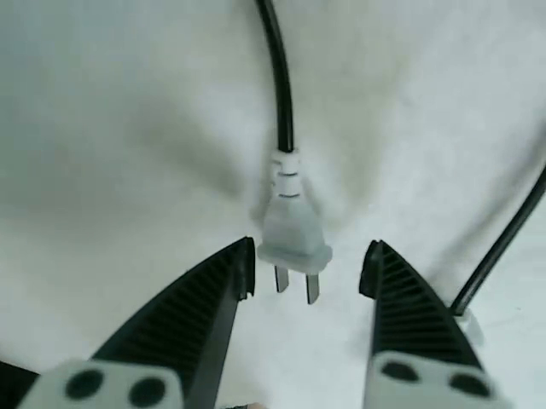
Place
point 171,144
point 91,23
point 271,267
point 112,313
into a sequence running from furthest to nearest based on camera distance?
point 112,313
point 271,267
point 171,144
point 91,23

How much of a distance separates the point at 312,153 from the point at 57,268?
0.11 metres

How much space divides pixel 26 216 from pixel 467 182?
14.8 cm

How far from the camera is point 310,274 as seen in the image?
0.12 m

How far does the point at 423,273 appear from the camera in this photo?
0.14 metres

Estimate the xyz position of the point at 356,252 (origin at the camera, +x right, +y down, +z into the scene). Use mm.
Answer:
(27, 17, 139)

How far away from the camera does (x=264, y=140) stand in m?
0.11

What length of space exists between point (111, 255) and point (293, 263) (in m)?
0.07

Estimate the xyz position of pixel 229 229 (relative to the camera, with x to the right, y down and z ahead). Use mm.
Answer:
(-18, 9, 135)

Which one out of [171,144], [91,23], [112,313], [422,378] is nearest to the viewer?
[422,378]

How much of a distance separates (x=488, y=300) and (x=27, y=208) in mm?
174

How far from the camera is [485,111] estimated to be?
0.10 meters

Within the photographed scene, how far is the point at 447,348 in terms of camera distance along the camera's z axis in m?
0.09

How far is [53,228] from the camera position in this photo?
139 mm

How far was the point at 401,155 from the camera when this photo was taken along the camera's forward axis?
11.3 cm

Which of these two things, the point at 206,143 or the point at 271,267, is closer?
the point at 206,143

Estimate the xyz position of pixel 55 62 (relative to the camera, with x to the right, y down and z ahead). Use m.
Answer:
(-0.059, -0.037, 0.101)

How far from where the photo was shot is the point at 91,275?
154 millimetres

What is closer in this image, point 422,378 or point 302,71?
point 422,378

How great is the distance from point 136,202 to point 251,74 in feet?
0.20

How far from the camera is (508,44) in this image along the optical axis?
93 mm

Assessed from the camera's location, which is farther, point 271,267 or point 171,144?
point 271,267

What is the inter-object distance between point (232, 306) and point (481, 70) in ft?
0.30
